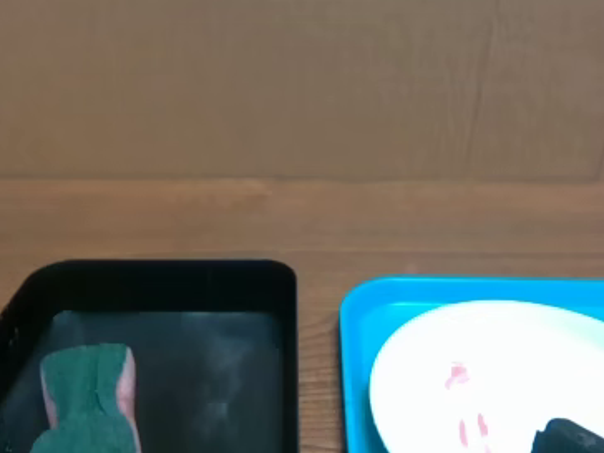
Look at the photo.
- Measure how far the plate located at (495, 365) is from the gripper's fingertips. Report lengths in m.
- Roughly 0.286 meters
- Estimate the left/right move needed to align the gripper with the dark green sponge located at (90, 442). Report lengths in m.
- Left 0.090 meters
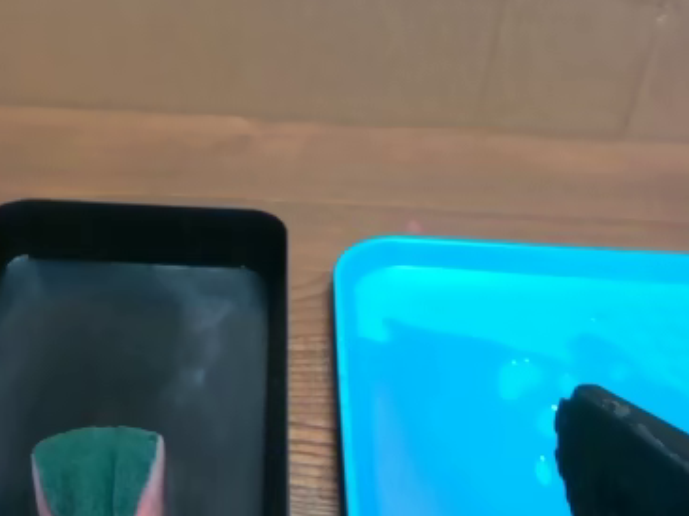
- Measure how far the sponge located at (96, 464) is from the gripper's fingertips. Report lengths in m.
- Roughly 0.172 meters
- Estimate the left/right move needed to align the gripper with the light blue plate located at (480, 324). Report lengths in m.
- Right 0.128 meters
